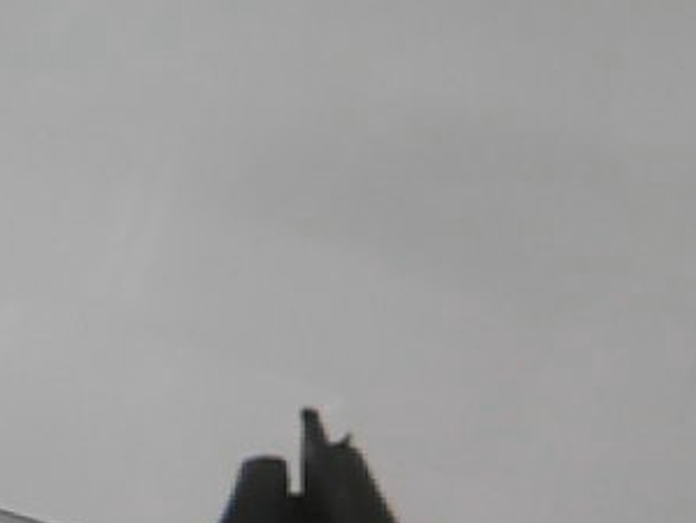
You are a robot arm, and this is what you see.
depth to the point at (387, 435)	473 mm
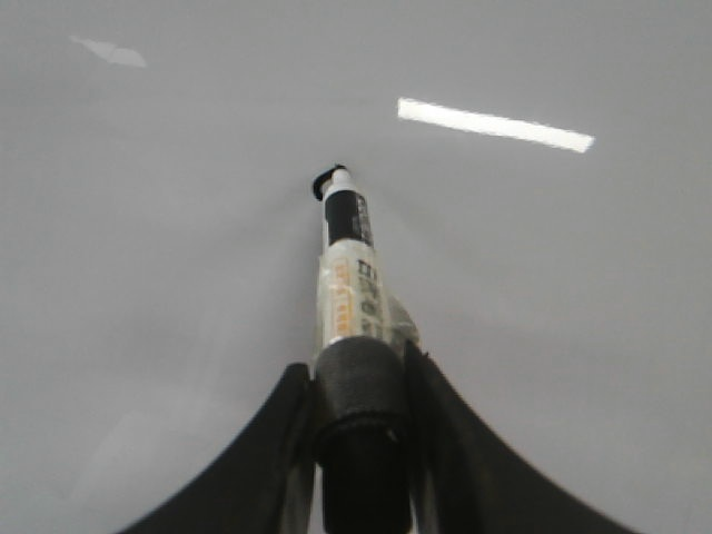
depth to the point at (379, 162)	203 mm
